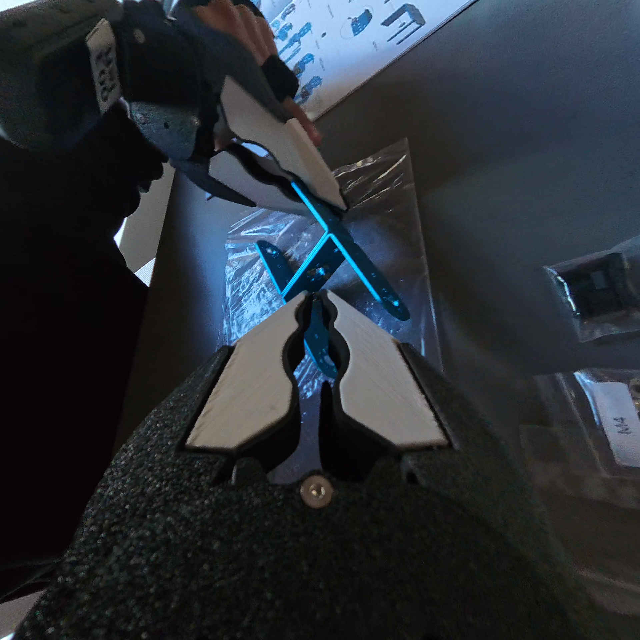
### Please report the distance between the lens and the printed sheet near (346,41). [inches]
Looks like 10 inches.

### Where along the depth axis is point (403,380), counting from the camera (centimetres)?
Approximately 8 centimetres.

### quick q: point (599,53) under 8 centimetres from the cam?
no

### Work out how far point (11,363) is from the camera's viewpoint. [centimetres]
Somewhere near 23 centimetres.

